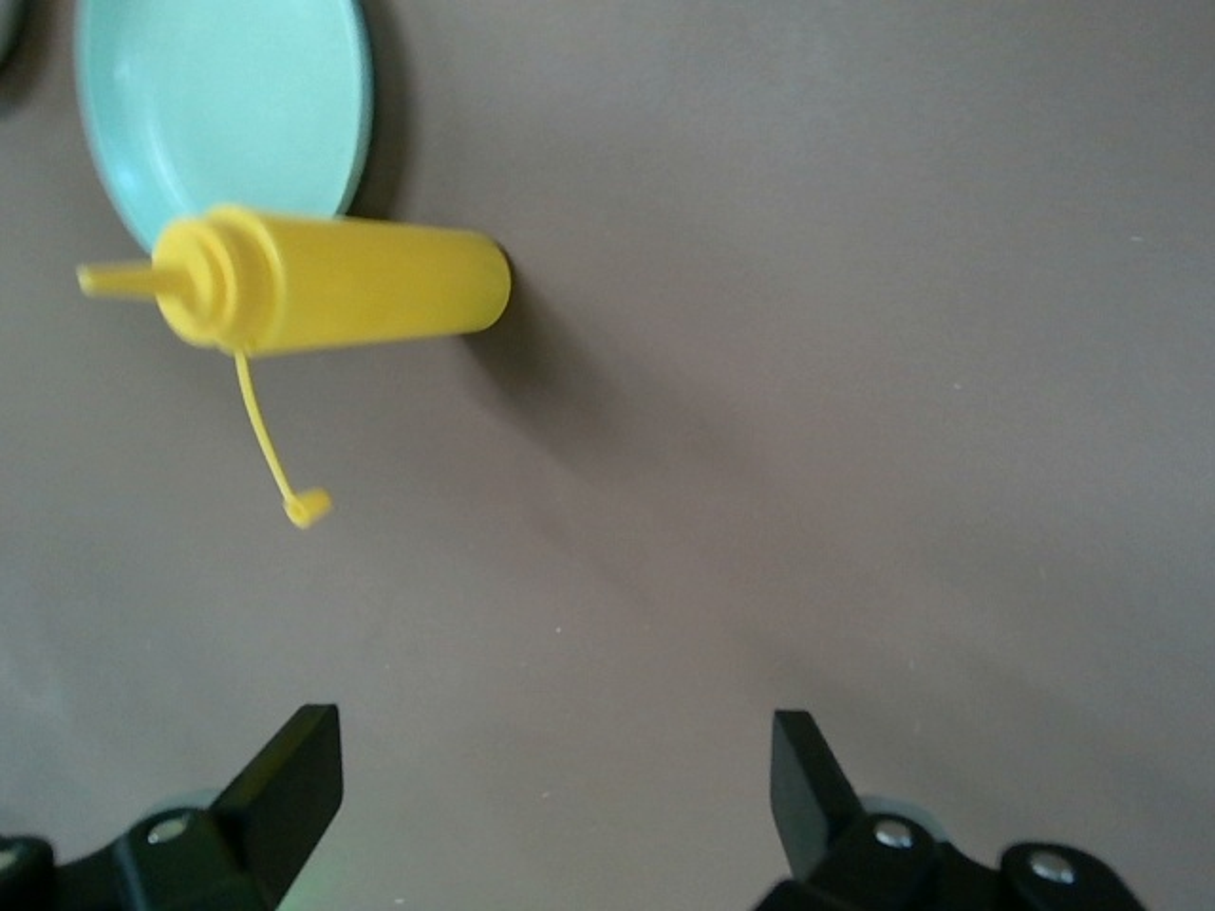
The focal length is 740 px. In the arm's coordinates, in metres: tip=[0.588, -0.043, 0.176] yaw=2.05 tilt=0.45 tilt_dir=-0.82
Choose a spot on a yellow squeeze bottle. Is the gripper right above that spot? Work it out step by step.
Yellow squeeze bottle: at (247, 283)
Spot straight below the gripper: (754, 509)
Gap right in the picture ≈ -0.122 m
Gap up in the picture ≈ 0.097 m
Picture right, in the arm's axes = (cos(yaw), sin(yaw)) = (cos(2.05), sin(2.05)) = (-0.461, 0.887)
Picture up, in the arm's axes = (-sin(yaw), cos(yaw)) = (-0.887, -0.461)
Move = gap right · picture right + gap up · picture up = -0.122 · (-0.461, 0.887) + 0.097 · (-0.887, -0.461) = (-0.030, -0.153) m
New position = tip + move = (0.588, -0.043) + (-0.030, -0.153) = (0.558, -0.196) m
Length of the move = √((-0.030)² + (-0.153)²) = 0.156 m
Lined up (within 0.02 m)? 0.156 ≥ 0.02, so no
